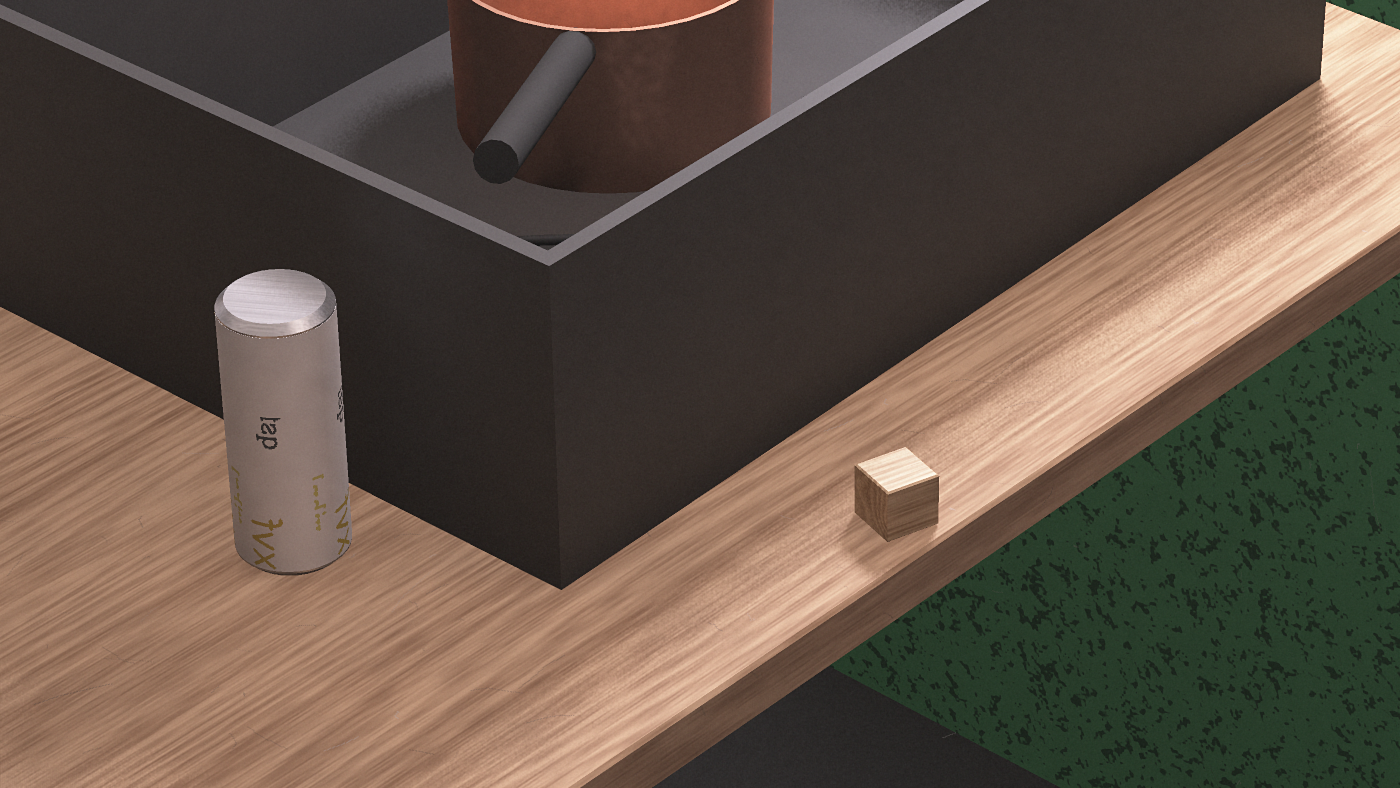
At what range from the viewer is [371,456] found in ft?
6.703

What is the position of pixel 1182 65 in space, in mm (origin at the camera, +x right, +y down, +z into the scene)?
(243, -166, 2251)

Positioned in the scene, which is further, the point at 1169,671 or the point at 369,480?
the point at 1169,671

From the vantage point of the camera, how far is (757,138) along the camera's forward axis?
1985 mm

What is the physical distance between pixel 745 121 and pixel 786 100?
0.064 meters

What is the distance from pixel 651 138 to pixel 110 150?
1.015 feet

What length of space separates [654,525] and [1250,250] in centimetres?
37.7

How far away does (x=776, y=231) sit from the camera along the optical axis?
202.1cm

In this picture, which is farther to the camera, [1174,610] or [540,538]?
[1174,610]

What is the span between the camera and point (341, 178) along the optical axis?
77.46 inches

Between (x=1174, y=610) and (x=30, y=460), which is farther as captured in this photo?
(x=1174, y=610)

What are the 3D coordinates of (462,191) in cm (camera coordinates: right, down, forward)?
(-12.1, -10.3, 227.7)

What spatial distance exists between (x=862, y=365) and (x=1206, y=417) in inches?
28.04

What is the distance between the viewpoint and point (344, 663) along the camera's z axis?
194.8 centimetres

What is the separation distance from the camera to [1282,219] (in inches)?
88.53

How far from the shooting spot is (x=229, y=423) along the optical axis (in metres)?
1.968

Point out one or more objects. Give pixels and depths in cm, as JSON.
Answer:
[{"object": "can", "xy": [284, 421], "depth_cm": 195.3}, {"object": "pot", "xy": [606, 86], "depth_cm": 223.7}]

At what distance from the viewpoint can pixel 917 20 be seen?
2421 millimetres
